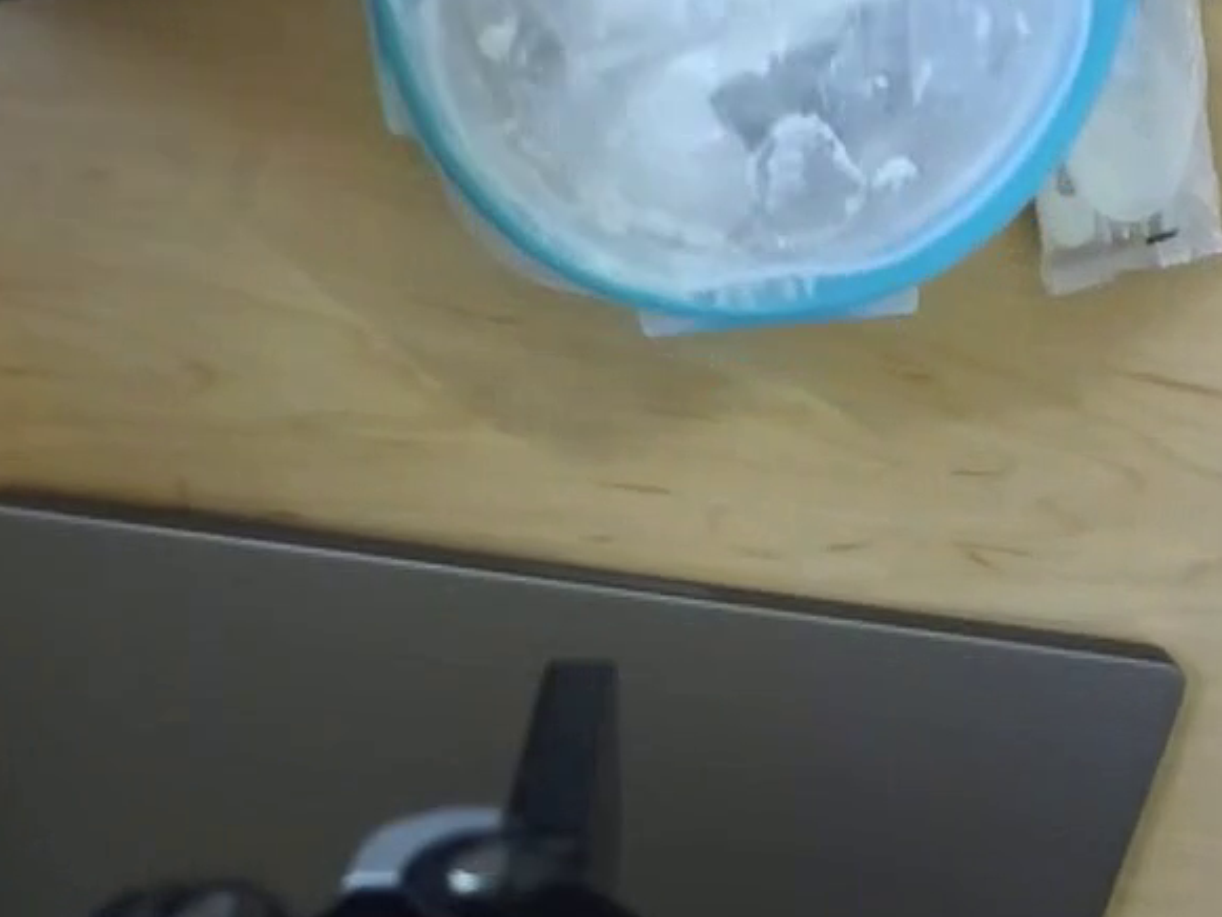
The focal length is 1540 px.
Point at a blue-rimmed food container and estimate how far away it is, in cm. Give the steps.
Pixel: (751, 34)
Opposite edges: (377, 57), (1113, 57)
Size in pixels = 1113 − 377 = 736 px
Physical size ≈ 15.2 cm
Distance from the camera = focal length × physical size / size in pixels = 1540 × 15.2 / 736 = 31.8 cm
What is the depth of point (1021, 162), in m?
0.333
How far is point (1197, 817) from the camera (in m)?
0.521
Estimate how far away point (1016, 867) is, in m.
0.503
